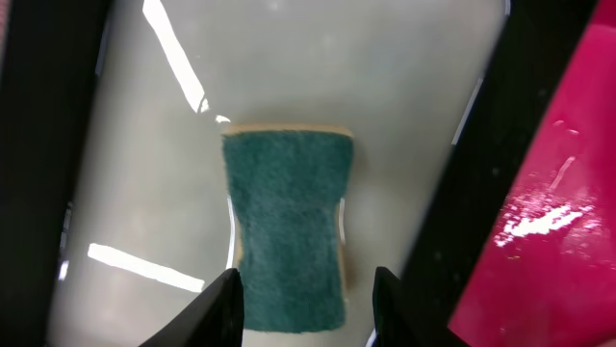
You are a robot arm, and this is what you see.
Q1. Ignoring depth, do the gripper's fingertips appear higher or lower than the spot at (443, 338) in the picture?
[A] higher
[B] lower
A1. [A]

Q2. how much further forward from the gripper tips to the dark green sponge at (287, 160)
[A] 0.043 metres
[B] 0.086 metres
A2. [A]

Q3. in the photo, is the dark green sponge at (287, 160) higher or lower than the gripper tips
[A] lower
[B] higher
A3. [B]

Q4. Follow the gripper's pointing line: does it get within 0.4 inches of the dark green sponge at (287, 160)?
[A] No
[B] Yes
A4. [A]

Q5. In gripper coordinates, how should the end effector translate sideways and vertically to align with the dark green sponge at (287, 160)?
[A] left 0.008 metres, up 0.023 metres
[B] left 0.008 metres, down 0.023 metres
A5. [A]

